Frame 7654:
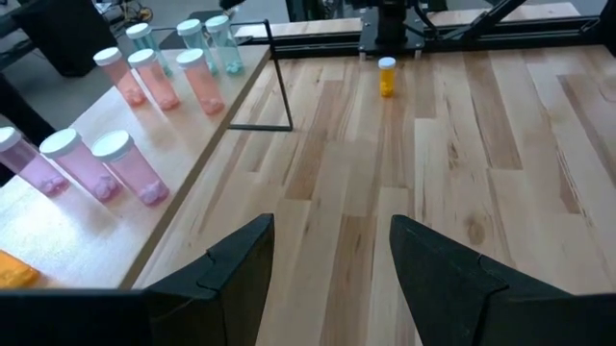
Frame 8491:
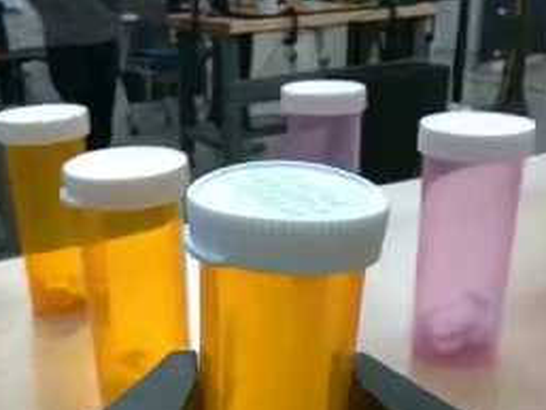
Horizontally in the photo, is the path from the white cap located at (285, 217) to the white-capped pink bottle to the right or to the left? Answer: right
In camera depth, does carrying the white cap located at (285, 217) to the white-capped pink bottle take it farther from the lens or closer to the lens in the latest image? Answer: farther
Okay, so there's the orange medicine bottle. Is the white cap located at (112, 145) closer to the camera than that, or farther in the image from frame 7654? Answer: closer
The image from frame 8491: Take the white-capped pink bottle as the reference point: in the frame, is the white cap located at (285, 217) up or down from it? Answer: down
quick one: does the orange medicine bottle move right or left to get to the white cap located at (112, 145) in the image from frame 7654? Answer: left
